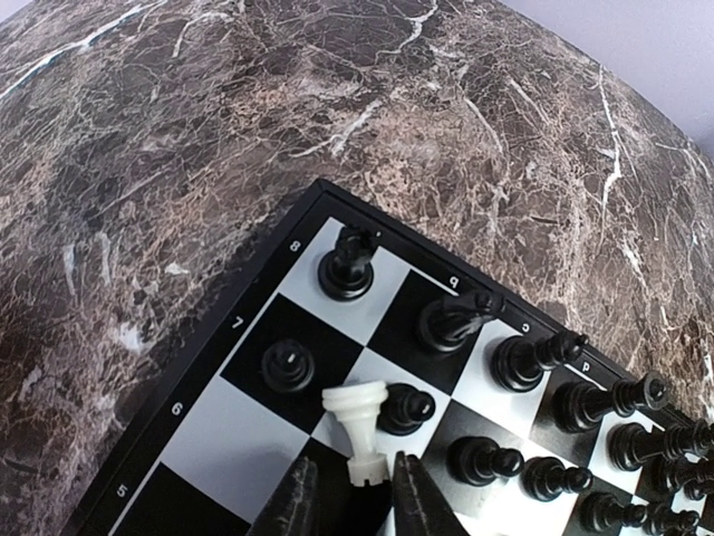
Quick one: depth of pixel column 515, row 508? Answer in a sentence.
Seen from the camera, pixel column 515, row 508 lies at a depth of 99 mm.
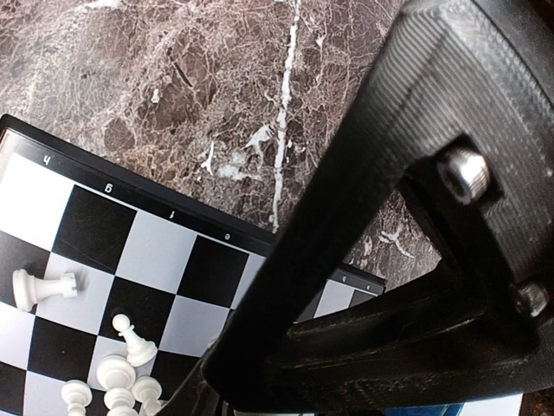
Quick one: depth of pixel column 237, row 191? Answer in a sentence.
Seen from the camera, pixel column 237, row 191 lies at a depth of 171 mm.
